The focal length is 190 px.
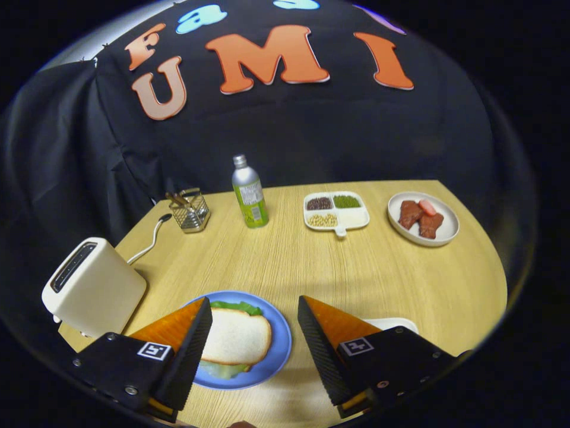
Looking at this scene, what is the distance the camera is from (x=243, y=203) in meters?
0.441

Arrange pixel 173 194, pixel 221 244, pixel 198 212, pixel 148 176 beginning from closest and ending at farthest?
pixel 173 194 → pixel 221 244 → pixel 198 212 → pixel 148 176

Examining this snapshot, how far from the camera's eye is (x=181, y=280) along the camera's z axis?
35.5 centimetres

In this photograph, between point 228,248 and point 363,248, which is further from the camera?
point 228,248

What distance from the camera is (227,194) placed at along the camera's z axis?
72.0 centimetres

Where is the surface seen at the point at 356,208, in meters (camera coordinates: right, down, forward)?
(0.181, -0.016, 0.468)

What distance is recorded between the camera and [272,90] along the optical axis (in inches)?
20.29

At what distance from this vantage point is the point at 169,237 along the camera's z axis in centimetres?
50.9

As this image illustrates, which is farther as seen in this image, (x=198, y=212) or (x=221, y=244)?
(x=198, y=212)

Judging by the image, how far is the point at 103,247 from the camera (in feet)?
0.750

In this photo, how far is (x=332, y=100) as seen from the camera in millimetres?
512

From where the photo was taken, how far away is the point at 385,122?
1.698 ft

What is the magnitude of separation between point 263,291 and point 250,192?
240 millimetres

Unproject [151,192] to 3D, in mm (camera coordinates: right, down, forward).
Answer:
(-738, -150, 896)

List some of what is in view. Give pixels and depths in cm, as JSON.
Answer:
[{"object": "bread slice", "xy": [237, 339], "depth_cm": 20.9}, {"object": "greens", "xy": [238, 307], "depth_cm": 26.7}]

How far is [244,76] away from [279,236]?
605 mm

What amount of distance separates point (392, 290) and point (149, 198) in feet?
3.873

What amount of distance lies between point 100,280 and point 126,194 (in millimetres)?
844
